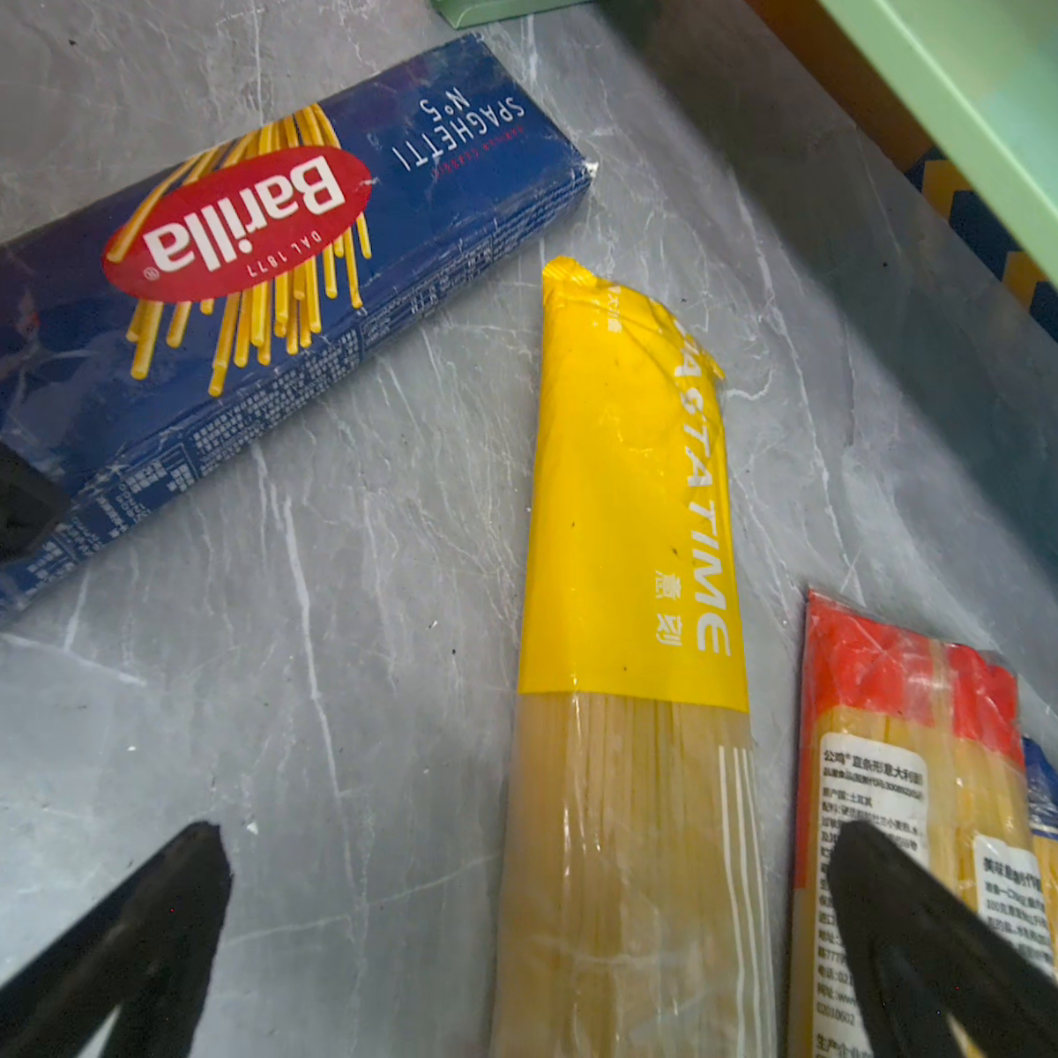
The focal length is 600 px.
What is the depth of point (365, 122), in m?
0.197
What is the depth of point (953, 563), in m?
0.292
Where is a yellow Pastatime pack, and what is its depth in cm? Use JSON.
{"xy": [630, 607], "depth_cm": 18.3}
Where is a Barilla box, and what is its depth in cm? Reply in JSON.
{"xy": [142, 332], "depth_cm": 14.7}
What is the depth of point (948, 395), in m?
0.336
